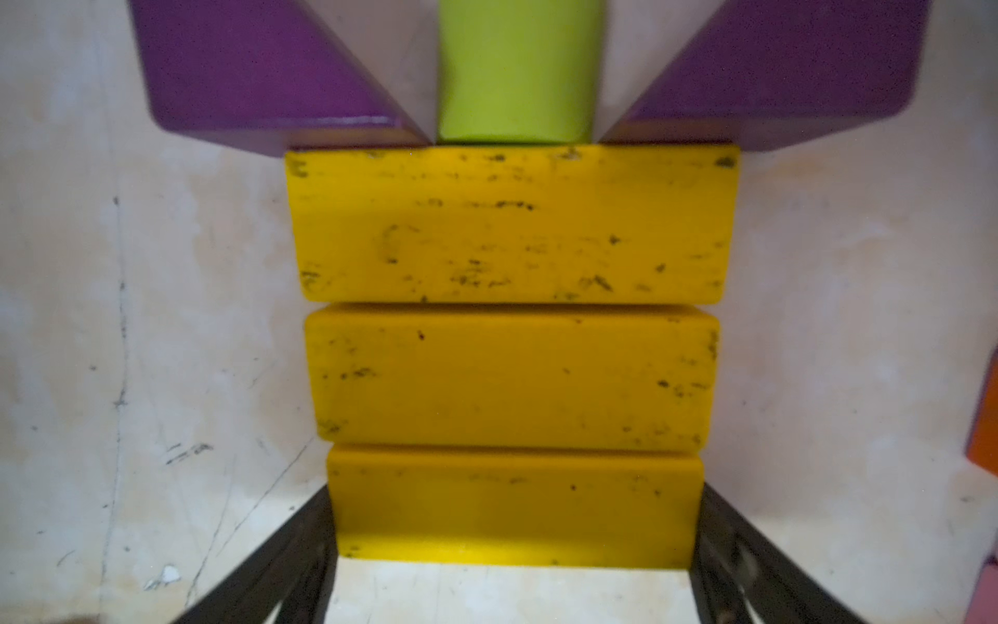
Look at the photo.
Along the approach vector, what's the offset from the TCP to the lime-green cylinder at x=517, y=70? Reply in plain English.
Moving straight along its axis, the tool tip reaches the level of the lime-green cylinder at x=517, y=70 after 14 millimeters.
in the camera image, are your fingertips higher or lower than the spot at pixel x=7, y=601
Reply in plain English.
In the camera image, the fingertips appear higher than the spot at pixel x=7, y=601.
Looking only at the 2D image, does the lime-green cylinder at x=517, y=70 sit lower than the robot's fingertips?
No.
